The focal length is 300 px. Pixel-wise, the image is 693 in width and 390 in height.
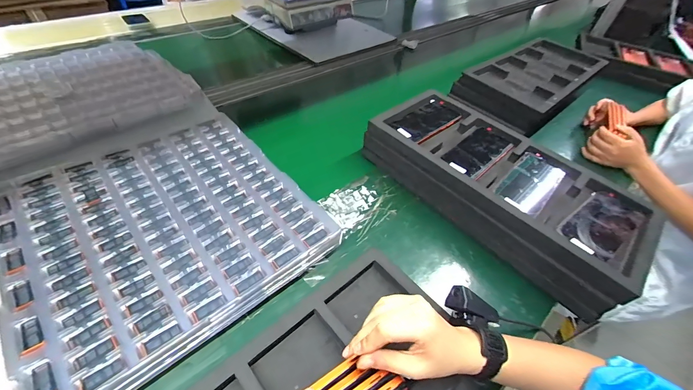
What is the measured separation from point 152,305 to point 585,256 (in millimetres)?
581

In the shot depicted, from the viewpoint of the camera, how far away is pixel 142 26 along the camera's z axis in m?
1.098

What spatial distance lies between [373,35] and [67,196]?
114.2 cm

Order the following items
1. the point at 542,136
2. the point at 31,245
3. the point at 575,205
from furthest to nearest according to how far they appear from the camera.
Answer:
1. the point at 542,136
2. the point at 575,205
3. the point at 31,245

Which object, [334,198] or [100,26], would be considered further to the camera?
[100,26]

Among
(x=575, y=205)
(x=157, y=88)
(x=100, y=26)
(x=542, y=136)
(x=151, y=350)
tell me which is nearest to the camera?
(x=151, y=350)

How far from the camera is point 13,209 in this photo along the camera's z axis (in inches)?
17.46

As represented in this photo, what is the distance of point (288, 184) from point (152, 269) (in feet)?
0.765

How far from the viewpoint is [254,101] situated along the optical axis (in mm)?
2002

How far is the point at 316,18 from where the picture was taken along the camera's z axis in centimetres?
112.1

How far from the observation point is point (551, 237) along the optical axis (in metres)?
0.446

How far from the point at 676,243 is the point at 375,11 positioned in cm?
185.2

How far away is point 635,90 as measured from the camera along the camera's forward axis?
0.972 metres

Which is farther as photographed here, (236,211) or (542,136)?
(542,136)

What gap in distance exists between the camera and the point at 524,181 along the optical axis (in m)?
0.538

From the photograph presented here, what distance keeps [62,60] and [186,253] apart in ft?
2.307

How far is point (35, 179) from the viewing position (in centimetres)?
49.0

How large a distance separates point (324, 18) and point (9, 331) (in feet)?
3.964

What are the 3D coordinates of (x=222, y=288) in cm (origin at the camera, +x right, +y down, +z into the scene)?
(-16.1, 12.0, 39.2)

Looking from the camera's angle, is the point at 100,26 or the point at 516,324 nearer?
the point at 516,324

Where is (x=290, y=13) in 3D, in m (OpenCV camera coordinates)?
(-0.190, -0.615, 1.026)

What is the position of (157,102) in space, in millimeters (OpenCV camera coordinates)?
(-397, -194, 638)

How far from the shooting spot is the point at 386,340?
0.292m
